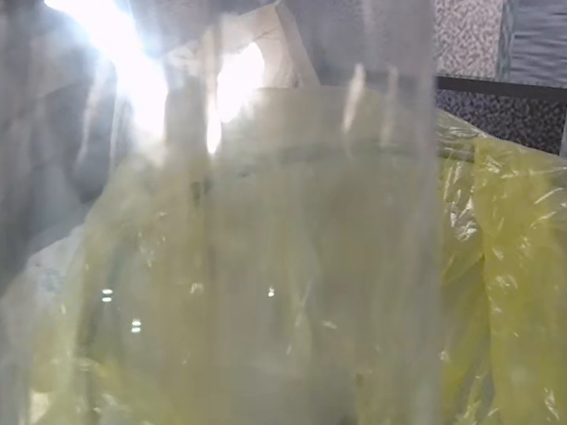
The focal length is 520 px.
Q1. Estimate how far from the lens pixel x=562, y=236 is. Roughly is fine.
A1. ~26 centimeters

Q2. Using depth, how far is pixel x=529, y=261 from pixel x=44, y=147? Roughly is fine.
A2. ~26 centimeters

Q3. Kindly provide the distance between pixel x=86, y=106 and pixel x=165, y=177. Roughly is fine.
A3. ~1 centimeter

Q4. Could you estimate how far pixel x=529, y=261 is from the camera? Roughly is fine.
A4. ~27 centimeters

Q5. How far from the camera would you say pixel x=86, y=106 is? Roughly is fine.
A5. ~5 centimeters

Q6. If you stretched a string from pixel x=562, y=236 straight to pixel x=76, y=276, how long would it be? Roughly is fine.
A6. ~25 centimeters

Q7. distance camera pixel x=165, y=177
Roughly is fine.
A7. ~5 centimeters

Q8. What distance separates pixel x=44, y=147 from the camera? Roughly is fine.
A8. ~5 centimeters

